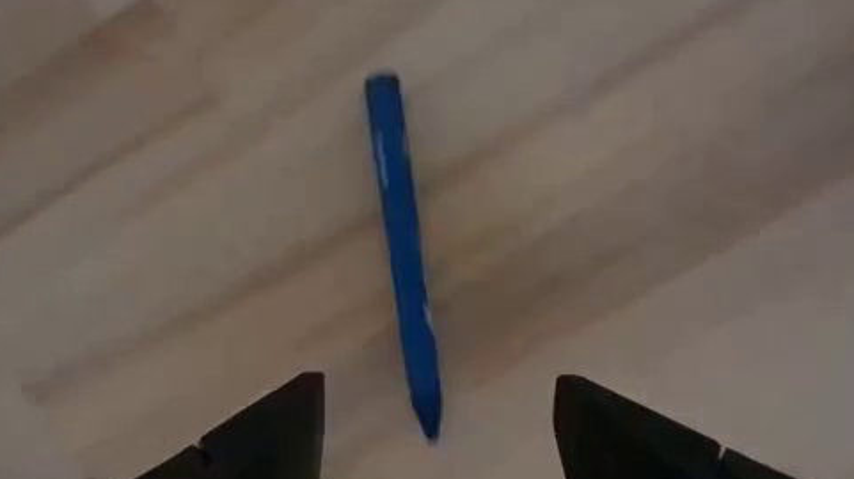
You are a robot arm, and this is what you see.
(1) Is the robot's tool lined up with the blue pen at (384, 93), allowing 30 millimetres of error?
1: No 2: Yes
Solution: 1
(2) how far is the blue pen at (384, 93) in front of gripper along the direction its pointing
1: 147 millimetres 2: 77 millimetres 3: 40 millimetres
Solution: 3
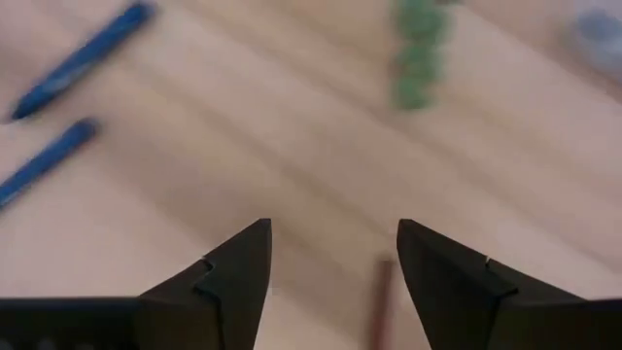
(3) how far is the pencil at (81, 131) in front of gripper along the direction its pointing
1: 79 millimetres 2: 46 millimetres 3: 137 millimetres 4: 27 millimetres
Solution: 2
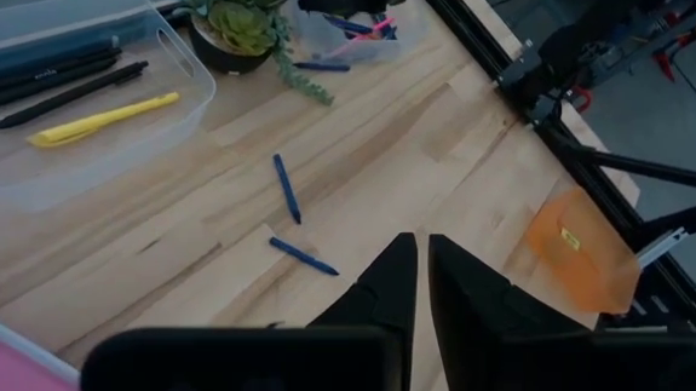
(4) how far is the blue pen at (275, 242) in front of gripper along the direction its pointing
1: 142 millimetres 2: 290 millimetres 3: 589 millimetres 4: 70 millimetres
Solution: 2
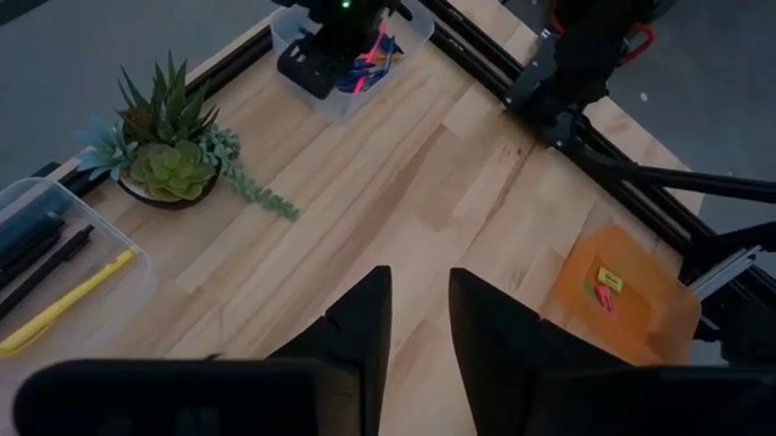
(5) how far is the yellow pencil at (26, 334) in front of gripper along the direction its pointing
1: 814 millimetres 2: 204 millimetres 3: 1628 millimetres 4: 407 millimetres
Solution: 2
